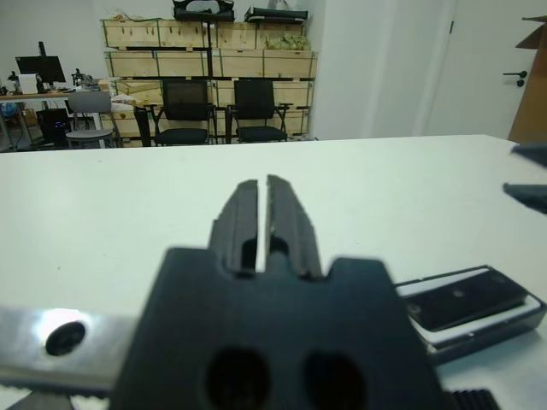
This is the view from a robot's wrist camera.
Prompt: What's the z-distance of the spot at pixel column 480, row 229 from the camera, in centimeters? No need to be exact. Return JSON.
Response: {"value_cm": 29}

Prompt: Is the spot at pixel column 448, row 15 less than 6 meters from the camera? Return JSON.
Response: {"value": true}

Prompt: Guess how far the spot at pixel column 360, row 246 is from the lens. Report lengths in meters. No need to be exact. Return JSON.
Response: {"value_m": 0.26}

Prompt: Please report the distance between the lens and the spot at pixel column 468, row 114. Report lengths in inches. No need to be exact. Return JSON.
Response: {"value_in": 91}

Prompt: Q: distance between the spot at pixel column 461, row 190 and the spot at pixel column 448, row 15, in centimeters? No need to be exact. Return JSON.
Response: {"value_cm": 306}

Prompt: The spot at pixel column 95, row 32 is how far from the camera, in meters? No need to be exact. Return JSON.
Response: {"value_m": 2.85}

